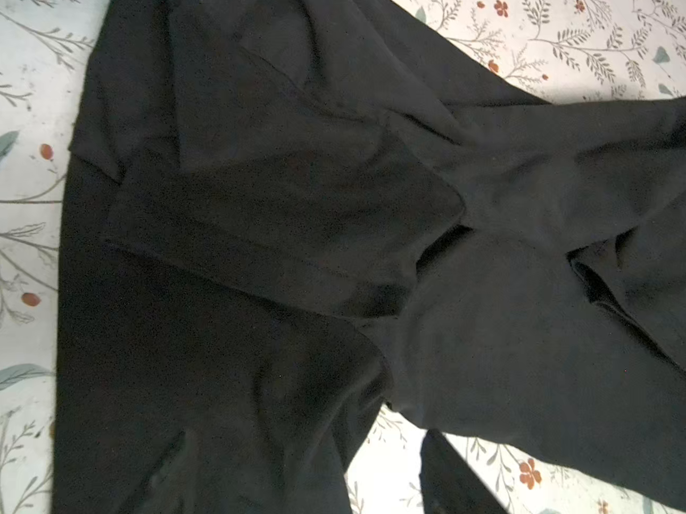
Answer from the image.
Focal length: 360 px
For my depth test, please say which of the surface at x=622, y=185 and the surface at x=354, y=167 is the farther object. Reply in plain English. Of the surface at x=622, y=185 and the surface at x=354, y=167, the more remote from the camera is the surface at x=622, y=185.
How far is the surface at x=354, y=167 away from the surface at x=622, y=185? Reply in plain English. The actual distance between the surface at x=354, y=167 and the surface at x=622, y=185 is close to 225 millimeters.
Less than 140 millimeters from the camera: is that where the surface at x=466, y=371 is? No
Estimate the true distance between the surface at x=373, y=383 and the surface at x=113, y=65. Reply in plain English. The 3D distance between the surface at x=373, y=383 and the surface at x=113, y=65 comes to 224 millimeters.
